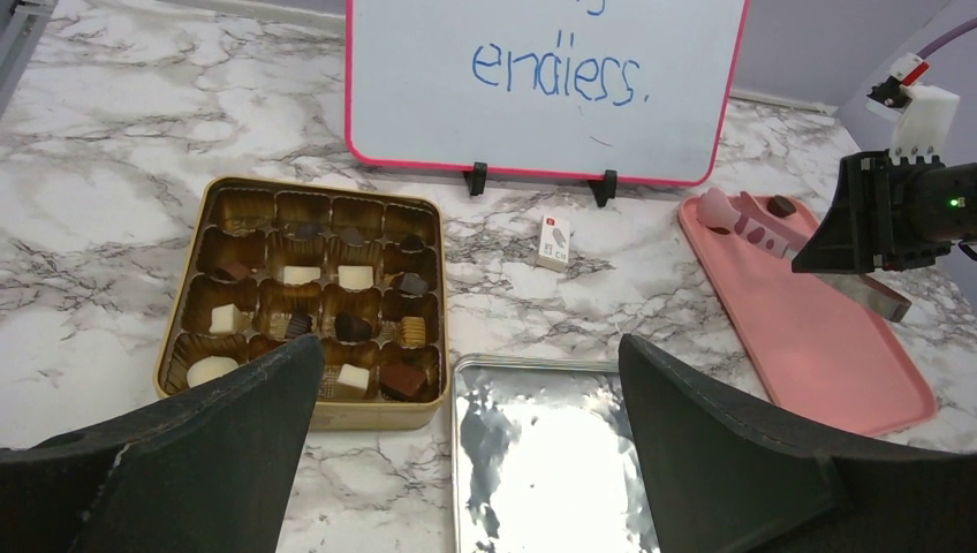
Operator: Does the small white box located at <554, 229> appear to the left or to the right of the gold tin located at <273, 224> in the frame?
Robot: right
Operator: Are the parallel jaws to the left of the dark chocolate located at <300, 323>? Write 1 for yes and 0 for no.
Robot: 0
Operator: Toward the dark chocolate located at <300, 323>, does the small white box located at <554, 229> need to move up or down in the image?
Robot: down
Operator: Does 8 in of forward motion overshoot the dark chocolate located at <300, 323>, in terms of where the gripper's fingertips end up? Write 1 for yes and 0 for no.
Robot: 1
